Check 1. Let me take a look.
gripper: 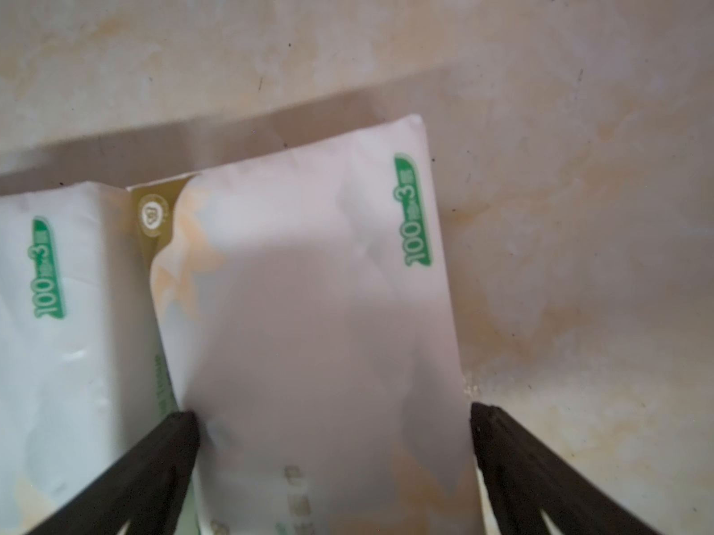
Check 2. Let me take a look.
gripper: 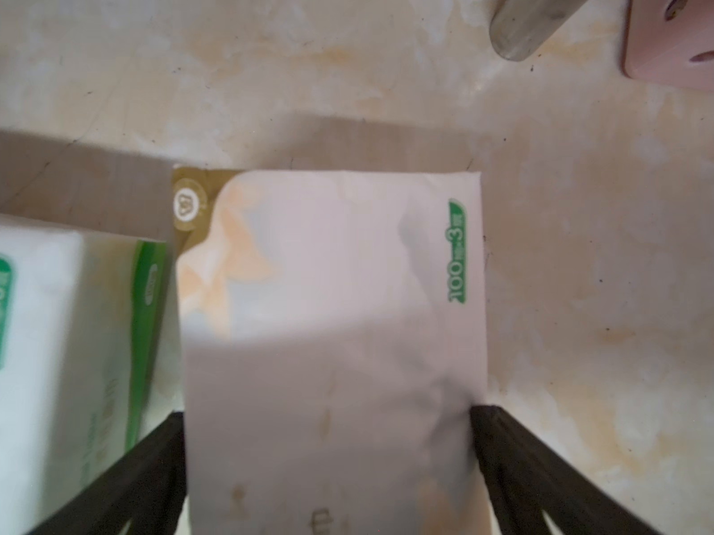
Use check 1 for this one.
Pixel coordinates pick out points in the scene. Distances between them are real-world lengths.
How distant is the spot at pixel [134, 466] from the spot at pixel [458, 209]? 13.7cm
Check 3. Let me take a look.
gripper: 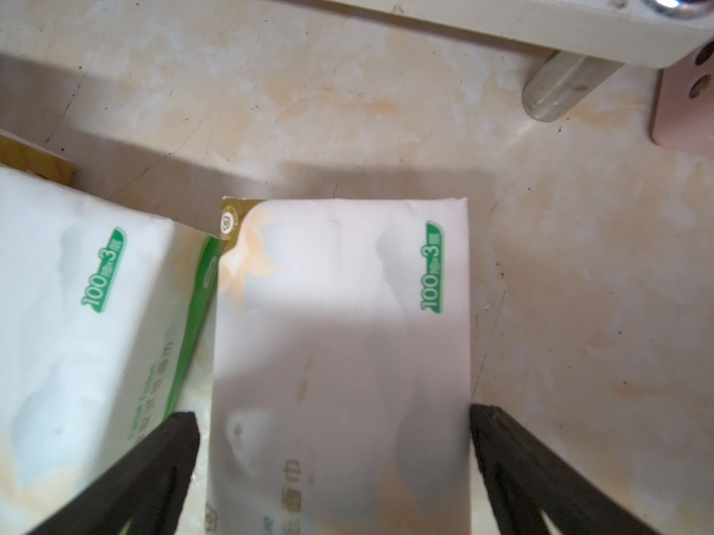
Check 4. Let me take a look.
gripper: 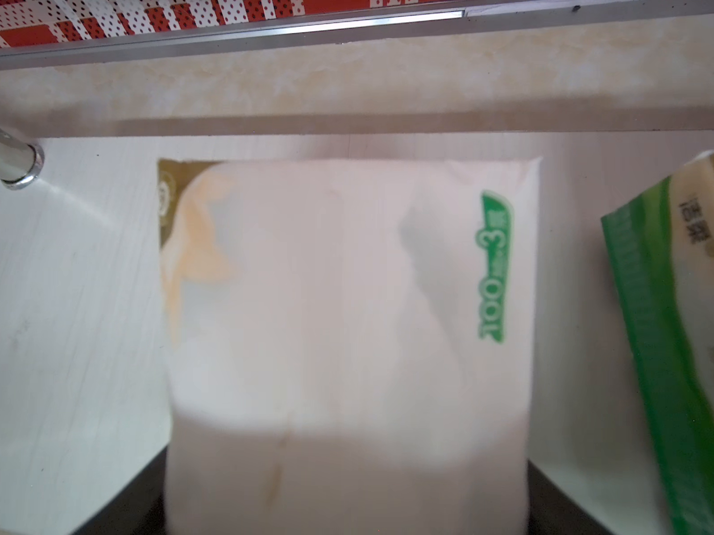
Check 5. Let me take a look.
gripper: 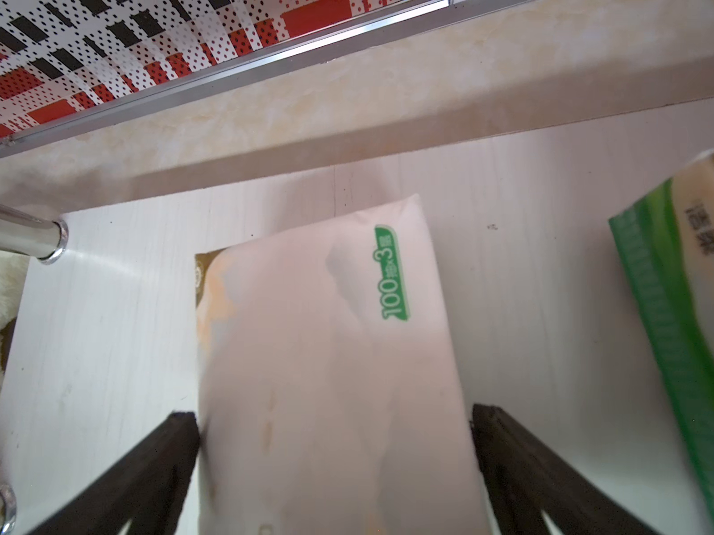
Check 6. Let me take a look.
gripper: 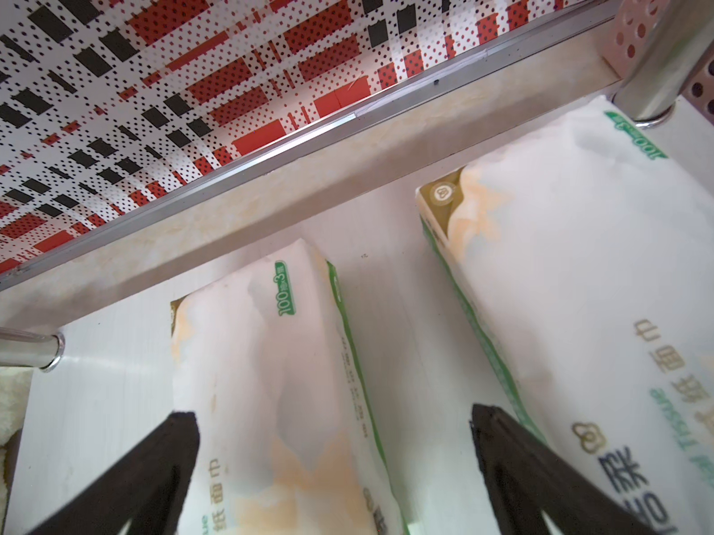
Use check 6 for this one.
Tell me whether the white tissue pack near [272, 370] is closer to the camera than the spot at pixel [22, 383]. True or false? True
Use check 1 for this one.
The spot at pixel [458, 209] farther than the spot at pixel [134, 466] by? 6.9cm
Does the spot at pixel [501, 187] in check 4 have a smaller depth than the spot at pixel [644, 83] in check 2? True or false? True
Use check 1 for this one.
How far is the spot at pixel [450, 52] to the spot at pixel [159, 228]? 13.2cm
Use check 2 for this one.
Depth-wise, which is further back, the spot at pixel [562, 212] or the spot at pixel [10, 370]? The spot at pixel [562, 212]
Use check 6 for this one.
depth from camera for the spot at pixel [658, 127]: 17.9cm
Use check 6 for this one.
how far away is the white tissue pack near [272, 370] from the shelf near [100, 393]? 19.0cm
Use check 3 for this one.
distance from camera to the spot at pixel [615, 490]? 15.6cm
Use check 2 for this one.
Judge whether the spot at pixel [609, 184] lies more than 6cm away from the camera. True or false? True
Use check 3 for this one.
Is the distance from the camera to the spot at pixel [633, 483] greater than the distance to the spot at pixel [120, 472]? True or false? True
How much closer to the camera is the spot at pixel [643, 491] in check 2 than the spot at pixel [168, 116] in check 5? 13.2cm
